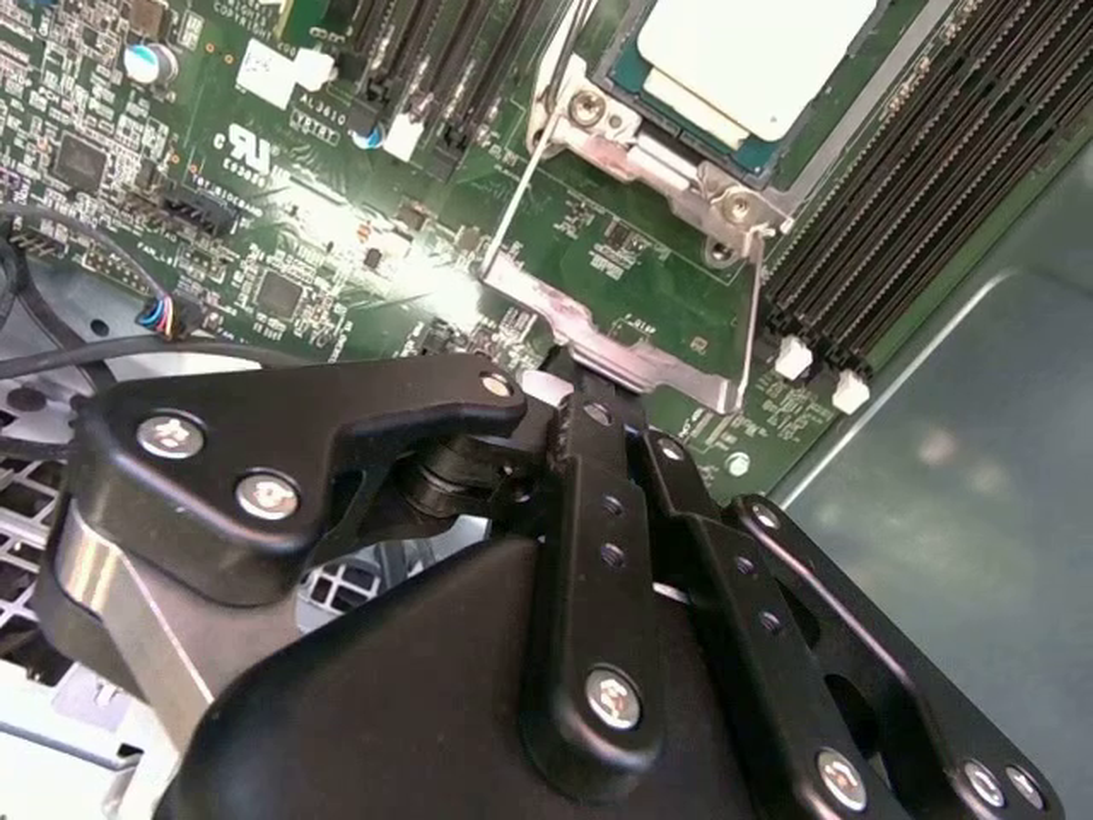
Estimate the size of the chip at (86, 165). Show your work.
True size ≈ 1.2 cm
Opposite edges: (57, 156), (103, 171)
Size in pixels = √((103 − 57)² + (171 − 156)²) = 48 px
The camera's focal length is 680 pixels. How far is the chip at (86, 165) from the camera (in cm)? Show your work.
Distance from the camera = focal length × true size ÷ size in pixels = 680 × 1.2 ÷ 48 = 17.0 cm
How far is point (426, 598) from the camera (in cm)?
7.1
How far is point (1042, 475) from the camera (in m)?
0.151
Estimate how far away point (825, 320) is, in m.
0.190
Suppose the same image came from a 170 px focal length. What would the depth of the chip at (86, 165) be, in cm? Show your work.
Distance from the camera = focal length × true size ÷ size in pixels = 170 × 1.2 ÷ 48 = 4.2 cm
